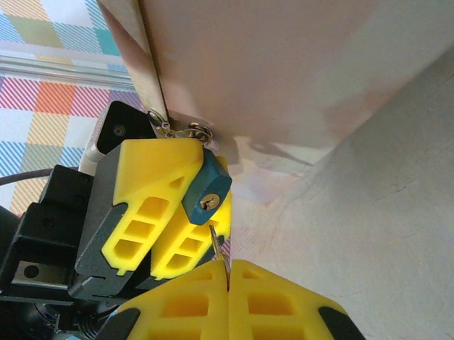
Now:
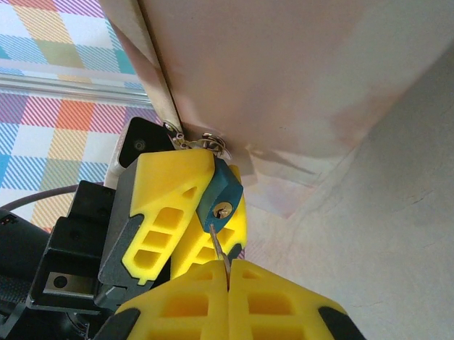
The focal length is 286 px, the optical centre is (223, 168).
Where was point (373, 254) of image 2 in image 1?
[354, 243]
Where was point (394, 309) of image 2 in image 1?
[372, 300]
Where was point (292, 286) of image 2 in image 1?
on the gripper
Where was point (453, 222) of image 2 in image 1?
[435, 212]
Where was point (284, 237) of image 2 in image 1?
[268, 225]
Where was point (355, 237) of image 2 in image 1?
[337, 226]
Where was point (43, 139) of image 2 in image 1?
[22, 123]
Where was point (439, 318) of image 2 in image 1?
[416, 310]
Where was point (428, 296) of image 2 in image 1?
[406, 287]
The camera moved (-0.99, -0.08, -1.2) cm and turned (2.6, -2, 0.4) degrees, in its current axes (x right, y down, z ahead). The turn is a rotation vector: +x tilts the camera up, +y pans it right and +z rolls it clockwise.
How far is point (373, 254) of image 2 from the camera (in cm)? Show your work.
Same point in image 1: (354, 243)
Lens distortion: small
Without the rotation = (354, 243) rotated by (-2.6, 2, -0.4) degrees = (369, 257)
Shift in x = 369 - 373 = -4 px, too small to triangulate
Depth by eye ≈ 21.7 cm
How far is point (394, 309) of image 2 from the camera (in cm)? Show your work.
Same point in image 1: (372, 300)
Lens distortion: small
Without the rotation = (372, 300) rotated by (-2.6, 2, -0.4) degrees = (390, 318)
Shift in y = 318 - 309 = 9 px, too small to triangulate
Depth by eye ≈ 19.1 cm
